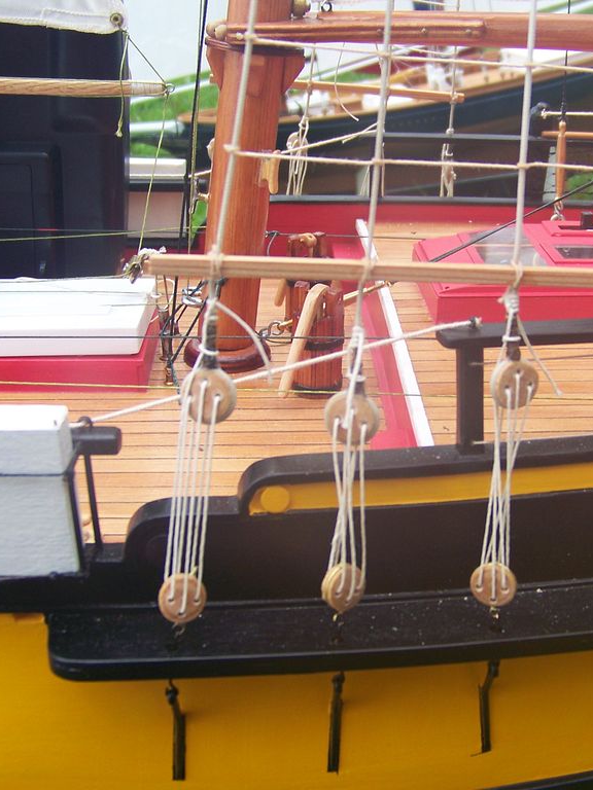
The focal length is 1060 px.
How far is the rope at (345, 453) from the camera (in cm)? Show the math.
Edge pixels: (356, 327), (342, 613)
Real span ≈ 10.3 cm
Span in the image = √((356 - 342)² + (613 - 327)²) = 286 px
Distance = focal length × real span / span in the image = 1060 × 10.3 / 286 = 38.2 cm
